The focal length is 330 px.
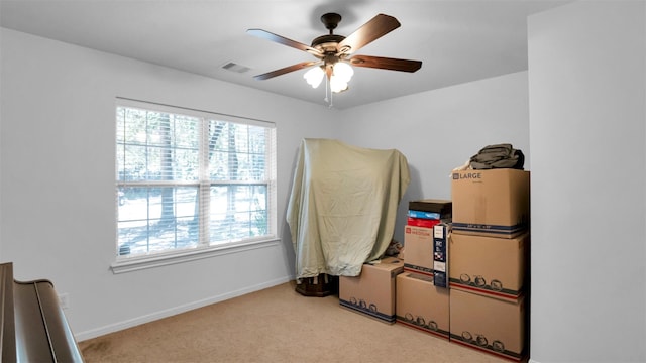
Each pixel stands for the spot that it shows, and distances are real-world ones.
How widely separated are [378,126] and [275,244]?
212cm

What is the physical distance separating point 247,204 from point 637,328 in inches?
135

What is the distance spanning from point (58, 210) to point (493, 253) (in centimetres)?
340

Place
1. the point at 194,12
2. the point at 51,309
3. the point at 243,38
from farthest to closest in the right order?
the point at 243,38
the point at 194,12
the point at 51,309

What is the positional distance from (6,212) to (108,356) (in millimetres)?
1292

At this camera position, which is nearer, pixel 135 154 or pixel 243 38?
pixel 243 38

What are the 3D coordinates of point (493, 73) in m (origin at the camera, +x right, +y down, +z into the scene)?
(1.75, -1.12, 3.35)

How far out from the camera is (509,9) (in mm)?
2109

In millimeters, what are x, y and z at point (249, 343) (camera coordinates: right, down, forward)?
(-592, 1311, 2639)

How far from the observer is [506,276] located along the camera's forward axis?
94.8 inches

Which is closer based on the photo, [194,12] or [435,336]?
[194,12]

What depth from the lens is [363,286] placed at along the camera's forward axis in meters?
3.24

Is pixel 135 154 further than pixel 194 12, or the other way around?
pixel 135 154

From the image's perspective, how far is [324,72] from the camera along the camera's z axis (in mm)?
2305

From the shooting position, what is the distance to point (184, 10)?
2.12 meters

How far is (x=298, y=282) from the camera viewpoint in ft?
12.4

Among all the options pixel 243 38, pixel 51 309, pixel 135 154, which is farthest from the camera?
pixel 135 154

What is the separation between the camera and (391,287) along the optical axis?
9.96 ft

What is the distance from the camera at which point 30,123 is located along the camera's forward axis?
247 centimetres

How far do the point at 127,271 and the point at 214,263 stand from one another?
33.1 inches

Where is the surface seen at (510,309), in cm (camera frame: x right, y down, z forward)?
(137, 94, 239)

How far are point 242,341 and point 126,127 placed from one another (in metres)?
2.16

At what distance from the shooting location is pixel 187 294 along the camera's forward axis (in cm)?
330
